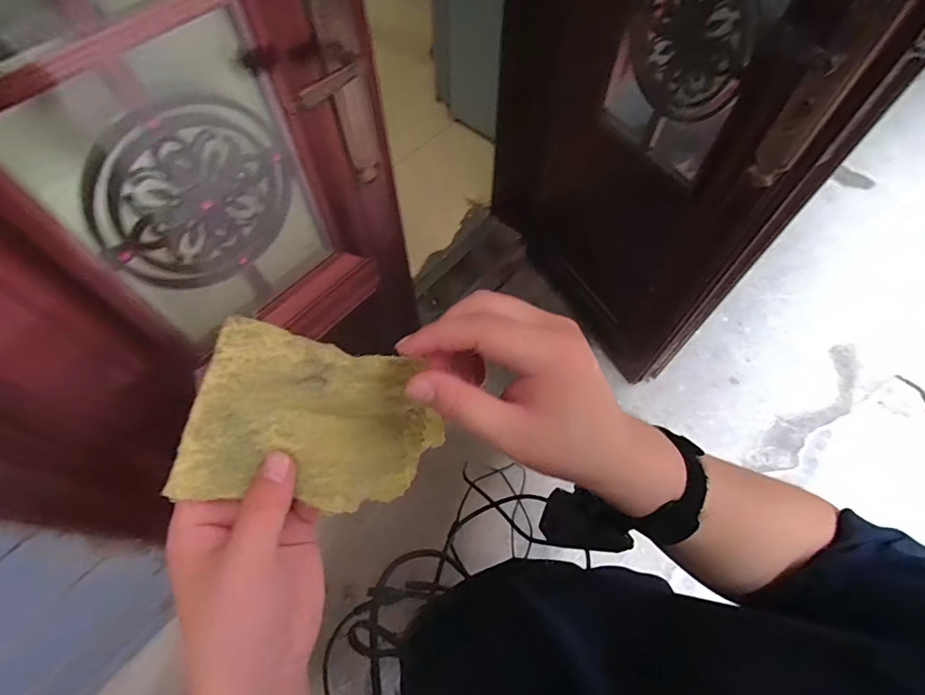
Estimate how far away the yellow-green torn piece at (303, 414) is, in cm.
26.0
